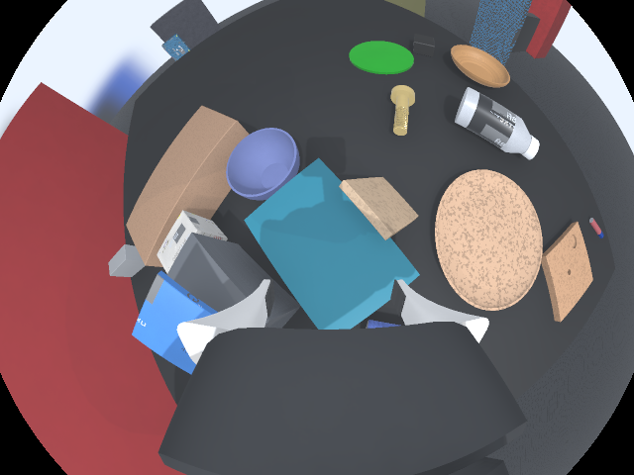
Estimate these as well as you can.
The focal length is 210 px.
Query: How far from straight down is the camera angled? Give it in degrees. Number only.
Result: 16
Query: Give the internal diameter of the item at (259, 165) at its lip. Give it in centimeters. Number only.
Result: 8
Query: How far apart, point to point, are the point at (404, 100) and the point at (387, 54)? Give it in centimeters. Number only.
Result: 13
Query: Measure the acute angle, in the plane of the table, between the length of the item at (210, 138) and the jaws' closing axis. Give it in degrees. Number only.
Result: 53
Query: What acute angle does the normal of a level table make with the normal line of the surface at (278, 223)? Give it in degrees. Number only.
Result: 0
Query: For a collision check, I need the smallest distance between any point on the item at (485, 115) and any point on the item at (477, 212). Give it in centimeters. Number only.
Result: 3
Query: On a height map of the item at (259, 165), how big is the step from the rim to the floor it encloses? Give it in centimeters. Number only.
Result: 4
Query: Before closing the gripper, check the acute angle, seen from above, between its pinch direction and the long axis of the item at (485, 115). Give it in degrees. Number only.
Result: 29
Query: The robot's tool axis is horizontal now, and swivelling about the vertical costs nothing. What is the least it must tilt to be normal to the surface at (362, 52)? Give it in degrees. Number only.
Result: 90
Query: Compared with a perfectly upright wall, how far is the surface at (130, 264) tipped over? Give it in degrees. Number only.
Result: 0
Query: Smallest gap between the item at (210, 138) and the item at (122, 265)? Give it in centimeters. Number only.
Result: 4
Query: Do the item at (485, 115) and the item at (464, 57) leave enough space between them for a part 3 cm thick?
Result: yes
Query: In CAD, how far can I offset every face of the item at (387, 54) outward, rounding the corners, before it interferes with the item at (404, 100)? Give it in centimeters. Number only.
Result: 6
